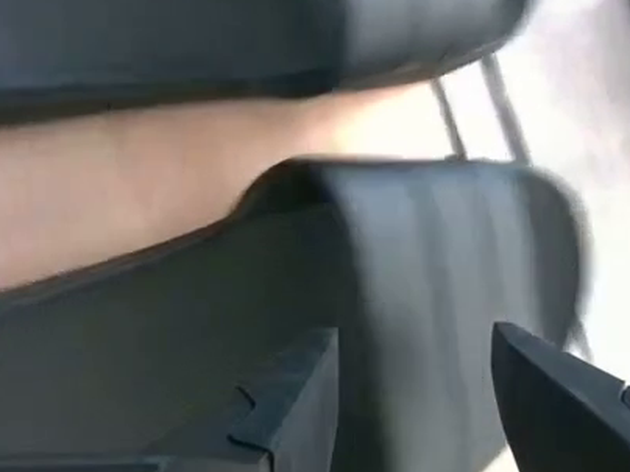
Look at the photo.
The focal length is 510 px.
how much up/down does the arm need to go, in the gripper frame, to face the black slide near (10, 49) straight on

up 6.0 cm

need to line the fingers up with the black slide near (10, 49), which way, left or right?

left

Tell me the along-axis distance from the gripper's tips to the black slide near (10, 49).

2.0 cm

